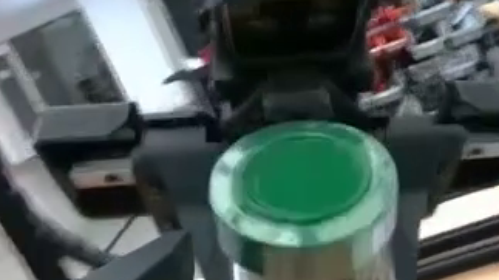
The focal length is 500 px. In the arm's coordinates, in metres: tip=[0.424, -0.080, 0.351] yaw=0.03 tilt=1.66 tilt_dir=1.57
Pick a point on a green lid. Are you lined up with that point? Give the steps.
Green lid: pixel (303, 180)
Going straight down, the gripper lands at: (347, 248)
Offset right in the picture: about -0.006 m
Offset up in the picture: about 0.013 m
Picture right, in the arm's axes = (cos(yaw), sin(yaw)) = (cos(0.03), sin(0.03)) = (1.000, 0.030)
Picture up, in the arm's axes = (-sin(yaw), cos(yaw)) = (-0.030, 1.000)
Move = offset right * picture right + offset up * picture up = -0.006 * (1.000, 0.030) + 0.013 * (-0.030, 1.000) = (-0.006, 0.013) m
Target = tip + move = (0.424, -0.080) + (-0.006, 0.013) = (0.418, -0.067) m
Length of the move = sqrt((-0.006)^2 + 0.013^2) = 0.014 m
Lined up (within 0.02 m)? 0.014 < 0.02, so yes
